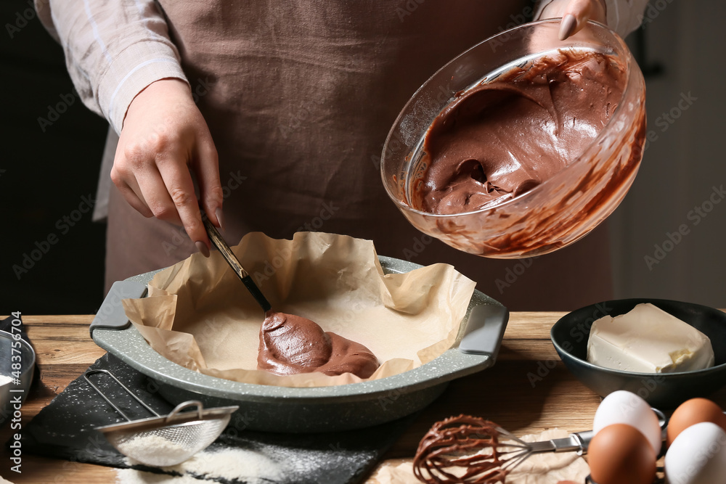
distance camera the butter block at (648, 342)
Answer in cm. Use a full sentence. From where the picture was taken, the butter block at (648, 342) is about 69.8cm away.
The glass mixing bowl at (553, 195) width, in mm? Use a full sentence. The glass mixing bowl at (553, 195) has a width of 177mm.
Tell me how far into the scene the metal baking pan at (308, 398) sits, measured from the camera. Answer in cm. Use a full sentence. Looking through the camera, the metal baking pan at (308, 398) is about 65.3cm away.
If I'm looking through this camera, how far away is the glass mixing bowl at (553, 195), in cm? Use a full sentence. The estimated depth of the glass mixing bowl at (553, 195) from the camera is 65.2cm.
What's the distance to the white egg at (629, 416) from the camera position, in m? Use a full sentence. The white egg at (629, 416) has a depth from the camera of 0.624m.
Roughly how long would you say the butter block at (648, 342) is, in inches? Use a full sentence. From one end to the other, the butter block at (648, 342) is roughly 3.3in.
